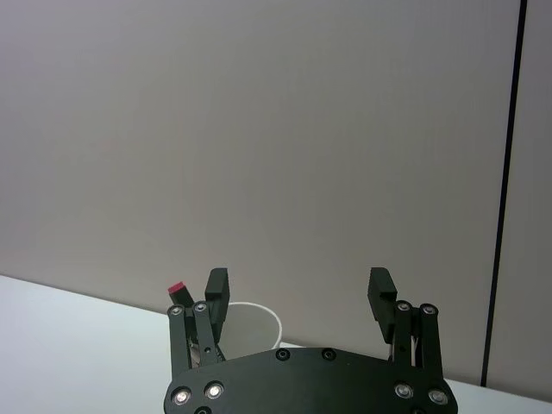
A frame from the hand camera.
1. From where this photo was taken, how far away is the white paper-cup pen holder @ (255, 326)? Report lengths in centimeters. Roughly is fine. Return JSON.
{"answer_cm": 31}
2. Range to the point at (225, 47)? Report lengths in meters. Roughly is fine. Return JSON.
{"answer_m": 0.34}
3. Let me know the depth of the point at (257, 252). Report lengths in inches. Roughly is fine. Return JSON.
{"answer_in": 16}
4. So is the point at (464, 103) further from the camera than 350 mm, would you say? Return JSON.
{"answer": false}
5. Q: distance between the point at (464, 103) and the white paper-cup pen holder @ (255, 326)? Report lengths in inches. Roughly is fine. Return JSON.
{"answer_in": 10}
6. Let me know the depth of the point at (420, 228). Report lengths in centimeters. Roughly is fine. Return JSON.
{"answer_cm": 32}
